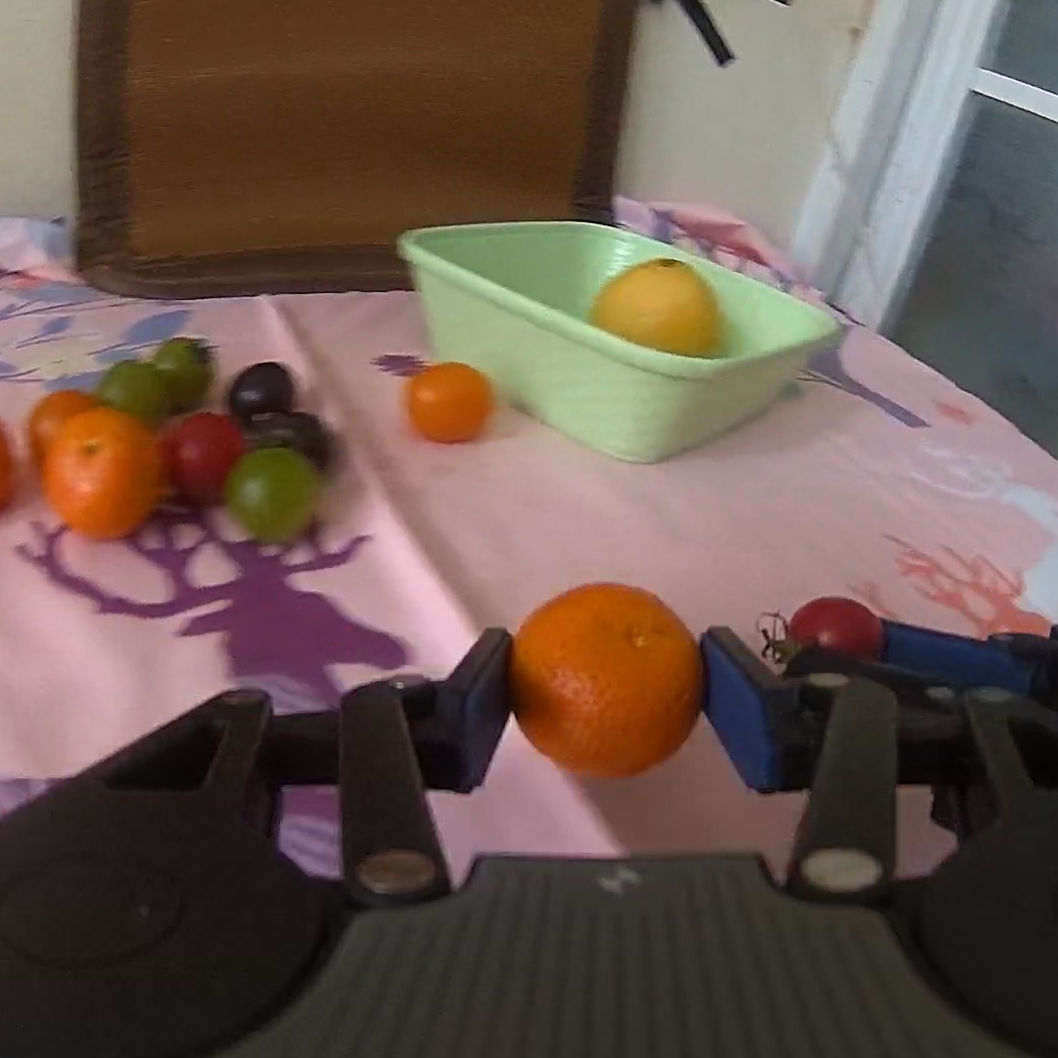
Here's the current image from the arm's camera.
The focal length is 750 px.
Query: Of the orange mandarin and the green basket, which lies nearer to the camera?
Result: the orange mandarin
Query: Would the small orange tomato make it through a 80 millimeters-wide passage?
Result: yes
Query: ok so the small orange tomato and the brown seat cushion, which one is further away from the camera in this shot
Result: the brown seat cushion
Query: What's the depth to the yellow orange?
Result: 347 millimeters
